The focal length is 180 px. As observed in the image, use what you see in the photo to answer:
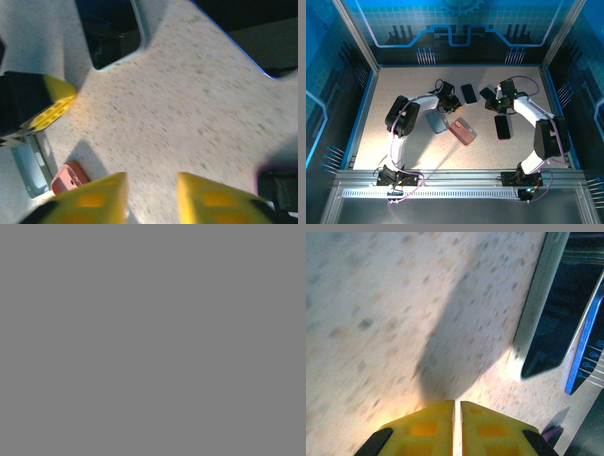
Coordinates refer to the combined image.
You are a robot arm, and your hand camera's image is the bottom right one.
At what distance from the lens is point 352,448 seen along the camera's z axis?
7.0 centimetres

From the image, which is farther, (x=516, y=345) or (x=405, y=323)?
(x=516, y=345)

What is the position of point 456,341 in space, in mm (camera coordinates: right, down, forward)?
(1, -1, 82)

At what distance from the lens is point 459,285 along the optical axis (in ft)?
0.233

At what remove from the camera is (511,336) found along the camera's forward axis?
0.108 m

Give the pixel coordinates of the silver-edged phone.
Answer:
[541, 320]

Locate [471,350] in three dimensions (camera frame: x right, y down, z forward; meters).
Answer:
(0.008, 0.003, 0.090)

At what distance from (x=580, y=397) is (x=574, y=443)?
339 mm

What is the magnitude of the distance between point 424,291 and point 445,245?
1.7 cm

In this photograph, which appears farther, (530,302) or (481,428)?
(530,302)

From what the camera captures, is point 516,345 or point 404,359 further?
point 516,345

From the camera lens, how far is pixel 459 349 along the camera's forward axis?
85 mm

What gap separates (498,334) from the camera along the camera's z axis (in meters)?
0.099

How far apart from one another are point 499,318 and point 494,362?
0.091ft

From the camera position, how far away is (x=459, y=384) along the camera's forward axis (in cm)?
9.5

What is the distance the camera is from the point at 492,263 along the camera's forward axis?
0.077m

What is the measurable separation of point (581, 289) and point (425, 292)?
0.114 m

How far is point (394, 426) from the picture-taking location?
6.5 cm
